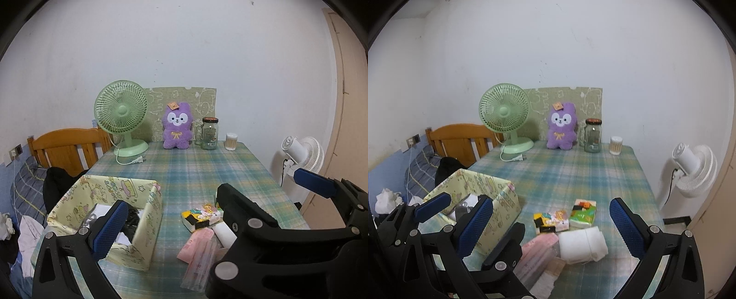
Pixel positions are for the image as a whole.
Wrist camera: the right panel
Query: Tell me the width of the purple plush at (561, 126) in the real world.
Result: 13.3 cm
Query: How far apart are the yellow patterned box at (504, 207) and the pink packet at (538, 253) in real space, point to point?
Result: 11.6 cm
Query: How far is the pink packet at (538, 253) from me, looking through this camera?
Result: 22.1 cm
